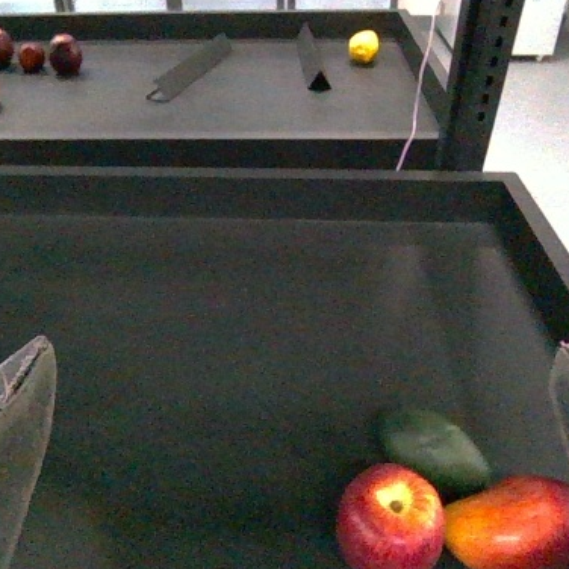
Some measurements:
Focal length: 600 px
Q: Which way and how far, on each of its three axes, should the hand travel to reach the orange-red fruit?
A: right 187 mm / down 335 mm / forward 194 mm
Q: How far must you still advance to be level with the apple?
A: 187 mm
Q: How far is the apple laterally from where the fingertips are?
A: right 89 mm
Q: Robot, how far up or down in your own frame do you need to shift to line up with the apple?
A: down 325 mm
